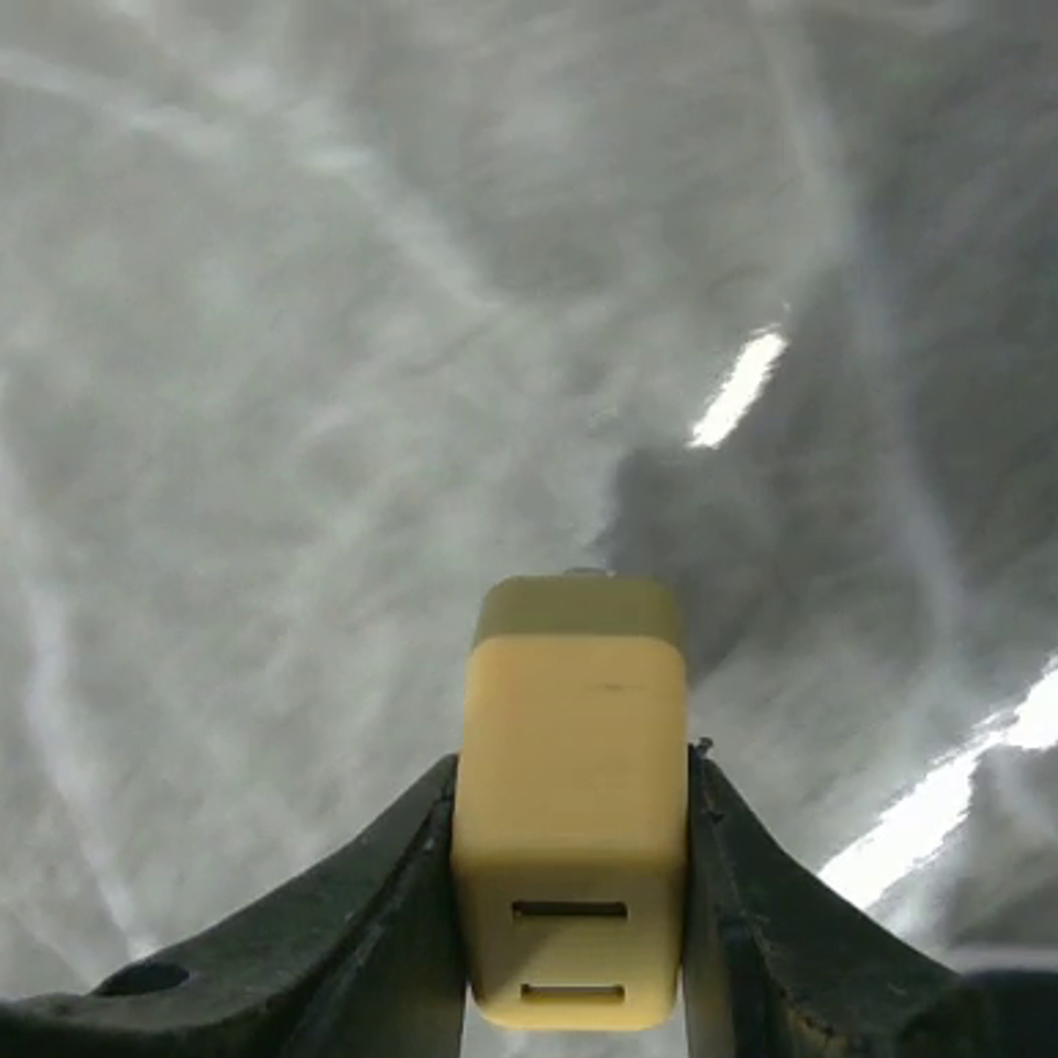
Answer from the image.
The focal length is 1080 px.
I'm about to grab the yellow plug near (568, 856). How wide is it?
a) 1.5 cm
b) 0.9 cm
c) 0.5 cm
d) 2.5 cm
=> d
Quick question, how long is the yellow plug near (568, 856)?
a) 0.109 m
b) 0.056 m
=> b
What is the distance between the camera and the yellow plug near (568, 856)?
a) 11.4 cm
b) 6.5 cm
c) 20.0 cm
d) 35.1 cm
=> a
